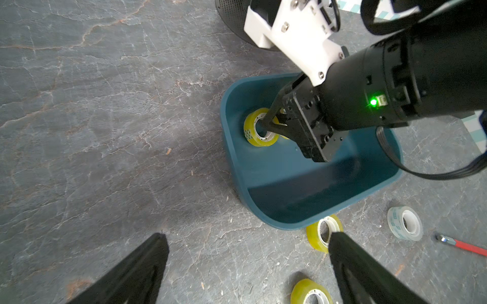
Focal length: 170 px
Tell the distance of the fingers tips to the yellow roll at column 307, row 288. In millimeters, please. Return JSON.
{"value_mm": 158}
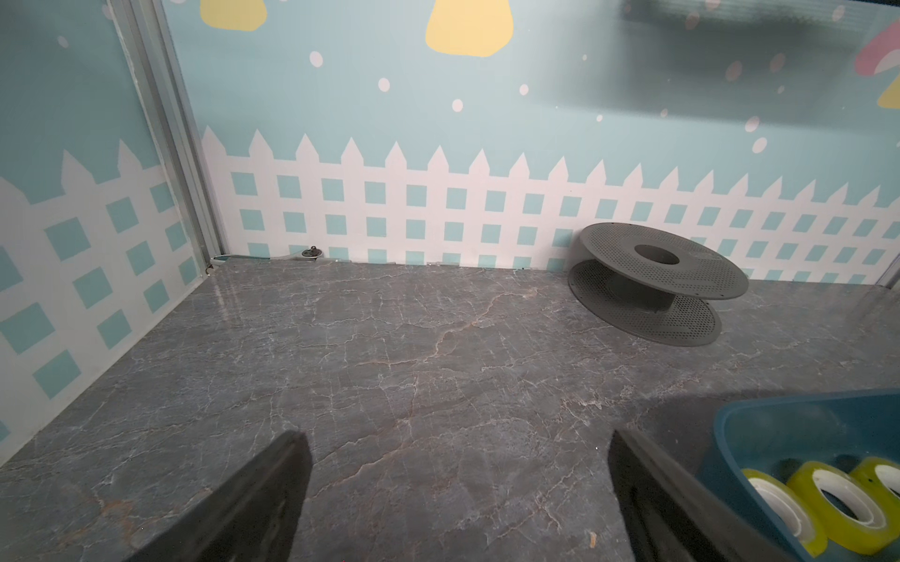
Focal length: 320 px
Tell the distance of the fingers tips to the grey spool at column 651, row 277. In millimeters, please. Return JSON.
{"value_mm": 351}
